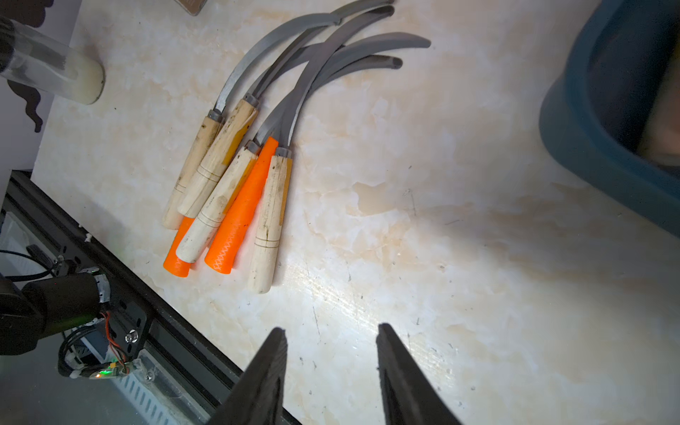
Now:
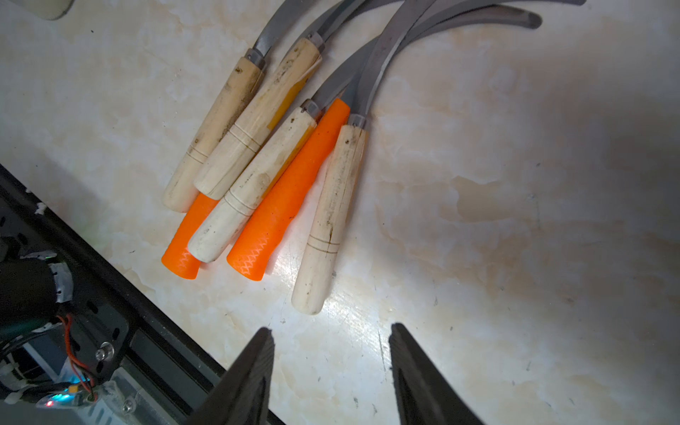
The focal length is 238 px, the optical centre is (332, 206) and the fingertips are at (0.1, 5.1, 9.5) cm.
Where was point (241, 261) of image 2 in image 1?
[213, 260]
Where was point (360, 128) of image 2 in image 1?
[282, 156]
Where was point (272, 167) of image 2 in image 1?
[227, 191]
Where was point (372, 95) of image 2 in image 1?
[291, 131]
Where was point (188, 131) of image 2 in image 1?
[178, 171]
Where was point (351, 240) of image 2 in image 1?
[289, 237]
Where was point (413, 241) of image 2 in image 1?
[330, 234]
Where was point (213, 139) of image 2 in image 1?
[190, 175]
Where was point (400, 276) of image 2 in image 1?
[324, 261]
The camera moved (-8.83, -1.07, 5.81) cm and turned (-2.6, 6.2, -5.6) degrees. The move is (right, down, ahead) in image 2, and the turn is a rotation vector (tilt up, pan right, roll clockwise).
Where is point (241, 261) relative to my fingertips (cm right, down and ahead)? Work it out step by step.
Same point in image 1: (213, 260)
Lens distortion: small
Corrected for the turn = (213, 260) rotated by (2.6, -6.2, 5.6) degrees = (175, 238)
Parallax in x = 175 - 241 = -66 px
Pixels from centre = 175 - 332 = -157 px
Depth = (focal length * move right - pixels from centre * move ahead) / parallax = (238 * (-8.83) - (-157) * 5.81) / (-66) = (-2101.54 - (-912.17)) / (-66) = -1189.37 / (-66) = 18.0 cm
Right of the camera: about -6.9 cm
Down from the camera: about 3.8 cm
From the fingertips = (right, down, depth) - fingertips = (-6.9, 3.8, 18.0) - (0.1, 5.1, 9.5) = (-7.0, -1.3, 8.5) cm
Between the fingers? no
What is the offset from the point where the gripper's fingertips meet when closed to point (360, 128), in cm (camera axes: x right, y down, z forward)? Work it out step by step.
Same point in image 1: (282, 156)
Lens distortion: small
Corrected for the turn = (282, 156) rotated by (2.6, -6.2, 5.6) degrees = (260, 137)
Parallax in x = 260 - 360 = -100 px
Pixels from centre = 260 - 332 = -72 px
Depth = (focal length * move right - pixels from centre * move ahead) / parallax = (238 * (-8.83) - (-72) * 5.81) / (-100) = (-2101.54 - (-418.32)) / (-100) = -1683.22 / (-100) = 16.8 cm
Right of the camera: about 2.0 cm
Down from the camera: about -5.2 cm
From the fingertips = (right, down, depth) - fingertips = (2.0, -5.2, 16.8) - (0.1, 5.1, 9.5) = (1.9, -10.3, 7.3) cm
Between the fingers? no
